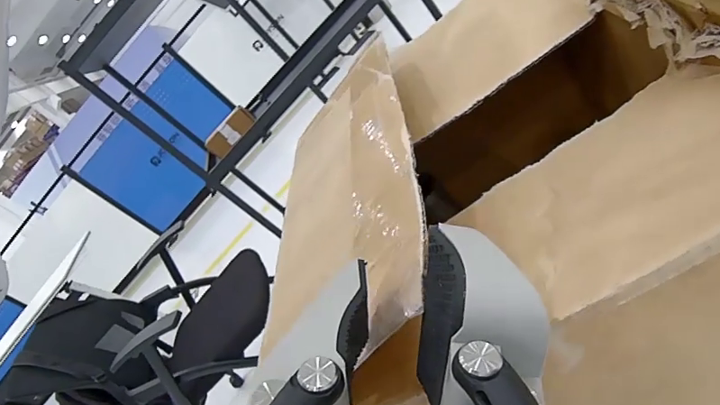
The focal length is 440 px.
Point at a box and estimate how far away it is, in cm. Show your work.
Location: (240, 120)
Edge pixels: (211, 153), (248, 111)
Size in the image = sqrt((248 - 211)^2 + (153 - 111)^2) = 56 px
Physical size: about 16.5 cm
Depth = focal length * physical size / size in the image = 440 * 16.5 / 56 = 129.6 cm
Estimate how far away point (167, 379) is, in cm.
104.1
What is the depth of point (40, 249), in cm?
390.3
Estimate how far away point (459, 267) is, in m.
0.106
